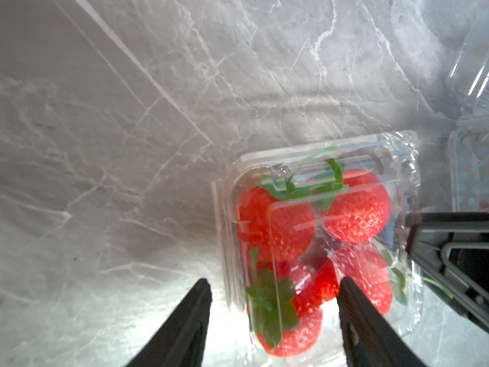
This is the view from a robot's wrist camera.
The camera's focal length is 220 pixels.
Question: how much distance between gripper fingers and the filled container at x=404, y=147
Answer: 13.8 cm.

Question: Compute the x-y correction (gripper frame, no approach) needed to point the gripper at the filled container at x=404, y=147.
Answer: Right by 9.7 cm, up by 2.1 cm.

